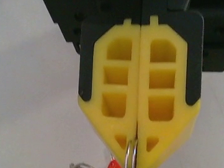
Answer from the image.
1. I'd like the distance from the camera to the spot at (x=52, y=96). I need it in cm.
approximately 35.1 centimeters
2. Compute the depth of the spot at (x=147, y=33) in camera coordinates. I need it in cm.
approximately 10.3 centimeters
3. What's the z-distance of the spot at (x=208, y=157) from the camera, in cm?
approximately 26.5 centimeters
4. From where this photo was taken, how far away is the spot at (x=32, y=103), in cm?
approximately 35.2 centimeters
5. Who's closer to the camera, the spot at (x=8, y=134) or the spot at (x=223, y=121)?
the spot at (x=223, y=121)
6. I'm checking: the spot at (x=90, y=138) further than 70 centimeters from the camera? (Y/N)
N
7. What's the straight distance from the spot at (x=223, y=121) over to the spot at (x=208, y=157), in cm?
approximately 4.8 centimeters
